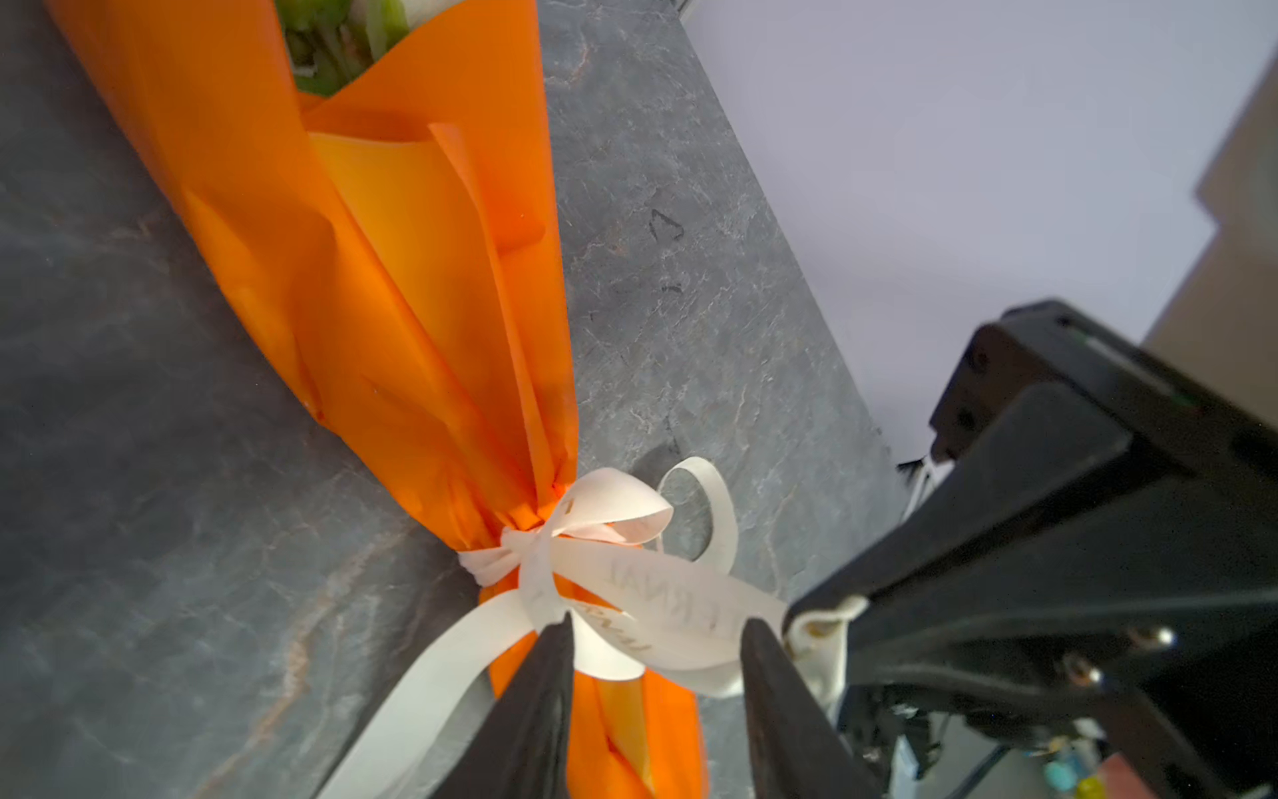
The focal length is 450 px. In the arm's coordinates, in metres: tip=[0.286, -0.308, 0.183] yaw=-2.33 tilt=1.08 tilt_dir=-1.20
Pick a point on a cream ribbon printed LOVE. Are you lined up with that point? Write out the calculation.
Cream ribbon printed LOVE: at (671, 628)
Spot straight below the gripper: (437, 644)
Error right in the image ≈ 0.022 m
Error up in the image ≈ 0.004 m
Image right, in the arm's axes = (cos(yaw), sin(yaw)) = (cos(-2.33), sin(-2.33)) = (-0.688, -0.725)
Image up, in the arm's axes = (-sin(yaw), cos(yaw)) = (0.725, -0.688)
Move = error right * image right + error up * image up = 0.022 * (-0.688, -0.725) + 0.004 * (0.725, -0.688) = (-0.012, -0.019) m
Goal = tip + move = (0.286, -0.308) + (-0.012, -0.019) = (0.274, -0.327) m
Length of the move = sqrt((-0.012)^2 + (-0.019)^2) = 0.022 m
Lined up (within 0.02 m)? 0.022 >= 0.02, so no
